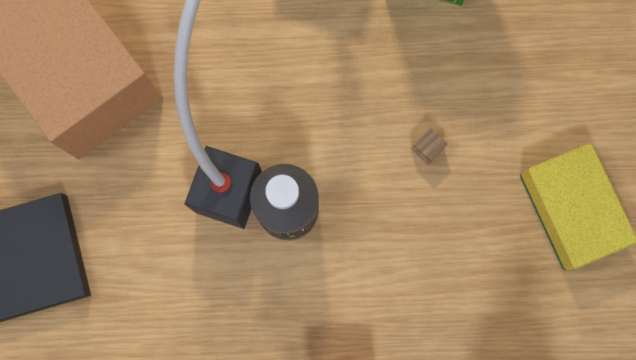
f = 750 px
In this image, the depth of the sponge near (578, 208) is roughly seven hundred eighty-three millimetres.
The actual distance between the bottle near (285, 201) and the cube near (429, 146) is close to two hundred millimetres.
The photo places the cube near (429, 146) at a depth of eight hundred seven millimetres.
Of the point at (4, 273) and the bottle near (285, 201), the one nearer the lens is the bottle near (285, 201).
From where the picture was taken, the point at (112, 22) is about eight hundred fifty-nine millimetres away.
The distance between the lens and the point at (81, 136) is seven hundred eighty-two millimetres.
Along the camera's viewing axis, the point at (107, 293) is eight hundred eight millimetres out.
